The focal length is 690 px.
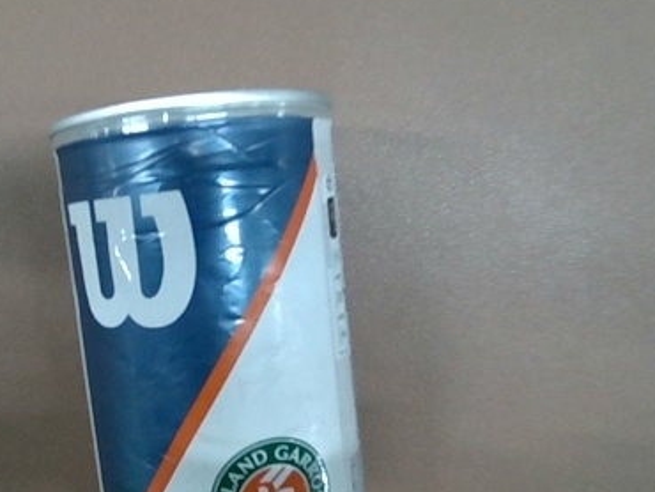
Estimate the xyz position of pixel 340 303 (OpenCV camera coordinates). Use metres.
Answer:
(0.003, 0.013, 0.161)

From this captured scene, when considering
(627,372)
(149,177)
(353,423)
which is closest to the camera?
(149,177)

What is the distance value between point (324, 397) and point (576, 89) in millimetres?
140

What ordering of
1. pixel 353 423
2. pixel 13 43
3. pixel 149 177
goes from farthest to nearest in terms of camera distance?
pixel 13 43, pixel 353 423, pixel 149 177

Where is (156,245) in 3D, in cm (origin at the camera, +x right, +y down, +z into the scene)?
(-3.5, 0.0, 13.9)

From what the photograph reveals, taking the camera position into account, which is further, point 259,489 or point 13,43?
point 13,43

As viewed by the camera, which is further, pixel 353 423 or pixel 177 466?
pixel 353 423

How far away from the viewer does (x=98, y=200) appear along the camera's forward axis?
0.141m

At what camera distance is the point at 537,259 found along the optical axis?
0.233 meters

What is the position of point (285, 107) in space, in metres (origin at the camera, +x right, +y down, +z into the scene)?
(-0.009, -0.029, 0.144)

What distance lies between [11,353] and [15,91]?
0.088m

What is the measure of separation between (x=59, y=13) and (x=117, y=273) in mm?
120

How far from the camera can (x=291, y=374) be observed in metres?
0.147

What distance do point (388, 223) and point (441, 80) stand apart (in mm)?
49

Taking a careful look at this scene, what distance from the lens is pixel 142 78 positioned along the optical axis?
0.725 feet

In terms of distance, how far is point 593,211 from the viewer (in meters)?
0.234

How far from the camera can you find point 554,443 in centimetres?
23.8

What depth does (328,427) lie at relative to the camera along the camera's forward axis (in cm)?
15.3

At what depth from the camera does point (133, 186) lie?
13.8 cm

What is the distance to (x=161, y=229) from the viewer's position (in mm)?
138

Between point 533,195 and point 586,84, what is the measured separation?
0.039 m

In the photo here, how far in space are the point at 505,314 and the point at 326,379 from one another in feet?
0.328

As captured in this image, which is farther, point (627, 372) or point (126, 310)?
point (627, 372)
